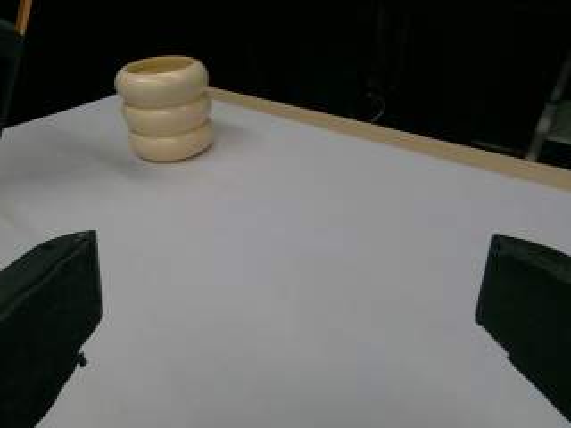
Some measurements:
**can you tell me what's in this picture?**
a cream-coloured ribbed cup or holder sits near the far corner of a white table, with dark gripper fingers at the left and right edges.

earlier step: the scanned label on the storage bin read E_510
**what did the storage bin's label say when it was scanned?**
the storage bin's label read E_510.

**how far is it the holder at (166, 109) to the spot at pixel (143, 138)**
~4.7 cm

**farther from camera: the spot at pixel (47, 227) or the spot at pixel (136, 191)?**
the spot at pixel (136, 191)

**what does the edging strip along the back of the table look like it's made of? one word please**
wood

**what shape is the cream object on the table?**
like three stacked rounded rings, open at the top

